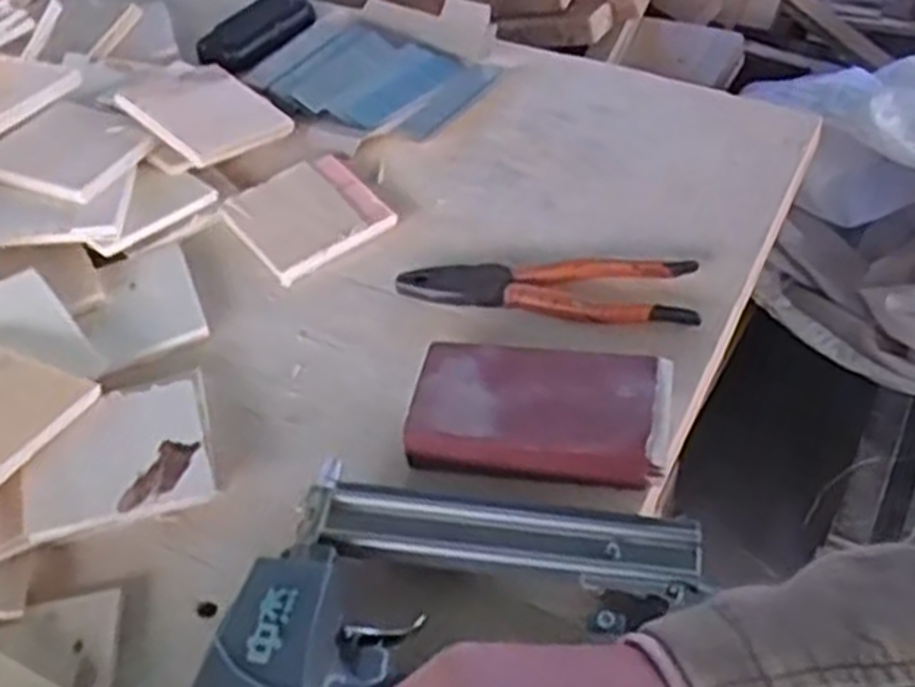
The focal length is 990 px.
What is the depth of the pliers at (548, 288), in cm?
66.1
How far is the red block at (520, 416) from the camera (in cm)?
57.4
